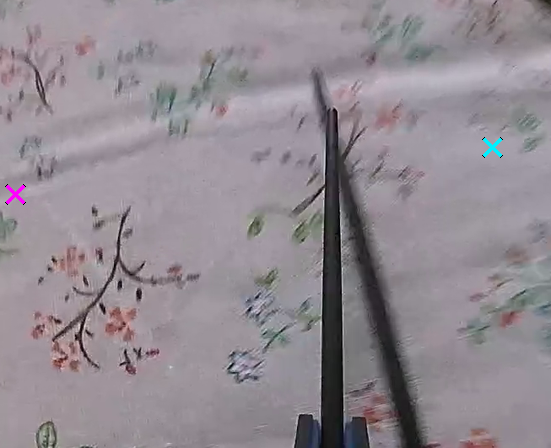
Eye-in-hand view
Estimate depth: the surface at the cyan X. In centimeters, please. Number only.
18.1

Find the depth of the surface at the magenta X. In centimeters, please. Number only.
17.2

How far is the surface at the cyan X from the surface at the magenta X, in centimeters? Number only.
17.5

